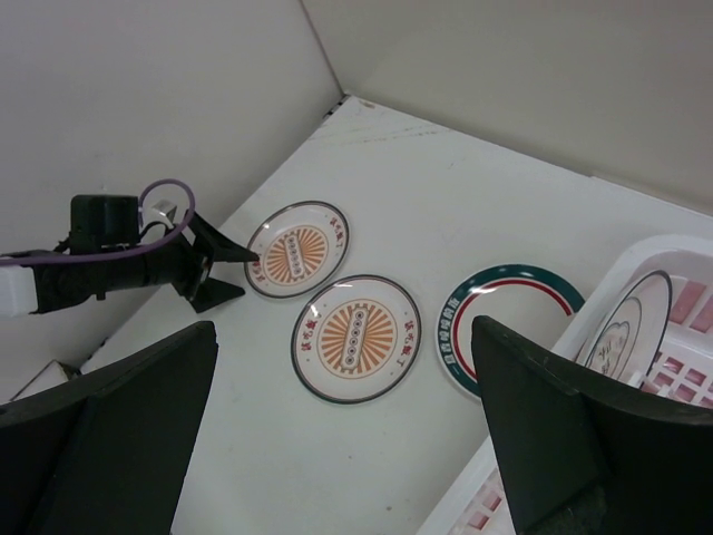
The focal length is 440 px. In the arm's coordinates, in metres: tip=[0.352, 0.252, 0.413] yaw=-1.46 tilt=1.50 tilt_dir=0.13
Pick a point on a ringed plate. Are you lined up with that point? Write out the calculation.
Ringed plate: pixel (628, 324)
Going straight down, the gripper lands at: (469, 496)
Error right in the picture: about 0.166 m
Error up in the picture: about 0.108 m
Picture right, in the arm's axes = (cos(yaw), sin(yaw)) = (cos(-1.46), sin(-1.46)) = (0.111, -0.994)
Picture up, in the arm's axes = (-sin(yaw), cos(yaw)) = (0.994, 0.111)
Move = error right * picture right + error up * picture up = 0.166 * (0.111, -0.994) + 0.108 * (0.994, 0.111) = (0.126, -0.153) m
Target = tip + move = (0.352, 0.252) + (0.126, -0.153) = (0.478, 0.099) m
Length of the move = sqrt(0.126^2 + (-0.153)^2) = 0.198 m
Lined up (within 0.02 m)? 0.198 >= 0.02, so no
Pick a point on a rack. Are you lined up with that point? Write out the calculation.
Rack: pixel (657, 251)
Going straight down, the gripper lands at: (469, 496)
Error right in the picture: about 0.196 m
Error up in the picture: about 0.150 m
Picture right, in the arm's axes = (cos(yaw), sin(yaw)) = (cos(-1.46), sin(-1.46)) = (0.111, -0.994)
Picture up, in the arm's axes = (-sin(yaw), cos(yaw)) = (0.994, 0.111)
Move = error right * picture right + error up * picture up = 0.196 * (0.111, -0.994) + 0.150 * (0.994, 0.111) = (0.171, -0.178) m
Target = tip + move = (0.352, 0.252) + (0.171, -0.178) = (0.523, 0.074) m
Length of the move = sqrt(0.171^2 + (-0.178)^2) = 0.247 m
Lined up (within 0.02 m)? 0.247 >= 0.02, so no
